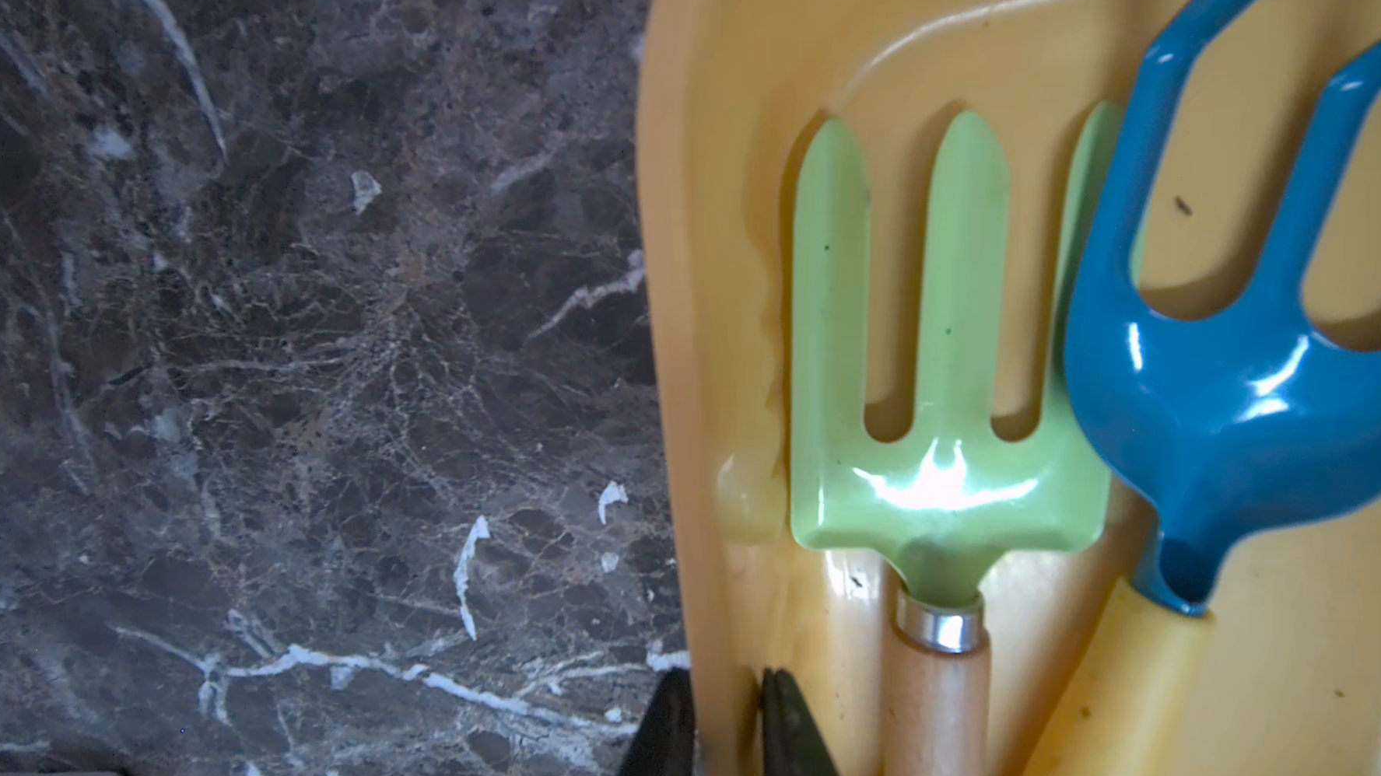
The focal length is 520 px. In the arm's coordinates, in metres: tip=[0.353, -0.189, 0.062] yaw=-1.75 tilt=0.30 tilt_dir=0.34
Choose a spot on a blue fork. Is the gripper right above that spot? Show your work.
Blue fork: pixel (1263, 428)
Where the gripper would land: (725, 698)
Gap right in the image: about 0.103 m
Gap up in the image: about 0.042 m
Image right, in the arm's axes = (cos(yaw), sin(yaw)) = (cos(-1.75), sin(-1.75)) = (-0.178, -0.984)
Image up, in the arm's axes = (-sin(yaw), cos(yaw)) = (0.984, -0.178)
Move = gap right * image right + gap up * image up = 0.103 * (-0.178, -0.984) + 0.042 * (0.984, -0.178) = (0.023, -0.109) m
New position = tip + move = (0.353, -0.189) + (0.023, -0.109) = (0.376, -0.298) m
Length of the move = sqrt(0.023^2 + (-0.109)^2) = 0.111 m
Lined up (within 0.02 m)? 0.111 >= 0.02, so no
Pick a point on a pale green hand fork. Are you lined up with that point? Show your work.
Pale green hand fork: pixel (946, 496)
Where the gripper would land: (725, 698)
Gap right in the image: about 0.045 m
Gap up in the image: about 0.024 m
Image right, in the arm's axes = (cos(yaw), sin(yaw)) = (cos(-1.75), sin(-1.75)) = (-0.178, -0.984)
Image up, in the arm's axes = (-sin(yaw), cos(yaw)) = (0.984, -0.178)
Move = gap right * image right + gap up * image up = 0.045 * (-0.178, -0.984) + 0.024 * (0.984, -0.178) = (0.016, -0.049) m
New position = tip + move = (0.353, -0.189) + (0.016, -0.049) = (0.369, -0.238) m
Length of the move = sqrt(0.016^2 + (-0.049)^2) = 0.052 m
Lined up (within 0.02 m)? 0.052 >= 0.02, so no
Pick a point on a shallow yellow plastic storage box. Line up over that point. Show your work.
Shallow yellow plastic storage box: pixel (1330, 759)
Where the gripper would land: (725, 698)
Gap right in the image: about 0.140 m
Gap up in the image: about -0.036 m
Image right, in the arm's axes = (cos(yaw), sin(yaw)) = (cos(-1.75), sin(-1.75)) = (-0.178, -0.984)
Image up, in the arm's axes = (-sin(yaw), cos(yaw)) = (0.984, -0.178)
Move = gap right * image right + gap up * image up = 0.140 * (-0.178, -0.984) + (-0.036) * (0.984, -0.178) = (-0.060, -0.131) m
New position = tip + move = (0.353, -0.189) + (-0.060, -0.131) = (0.293, -0.320) m
Length of the move = sqrt((-0.060)^2 + (-0.131)^2) = 0.144 m
Lined up before the move (within 0.02 m)? 0.144 >= 0.02, so no
